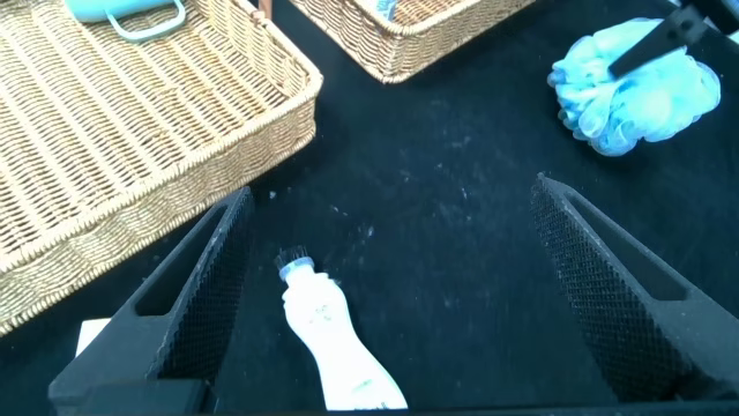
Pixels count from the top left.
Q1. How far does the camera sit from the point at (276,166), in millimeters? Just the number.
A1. 337

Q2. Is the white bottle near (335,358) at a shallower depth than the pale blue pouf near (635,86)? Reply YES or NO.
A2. YES

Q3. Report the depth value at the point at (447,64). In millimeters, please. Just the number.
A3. 438

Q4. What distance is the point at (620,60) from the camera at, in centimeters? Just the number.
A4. 33.6

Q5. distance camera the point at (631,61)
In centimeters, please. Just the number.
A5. 32.9

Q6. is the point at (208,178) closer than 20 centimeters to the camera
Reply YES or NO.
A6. NO

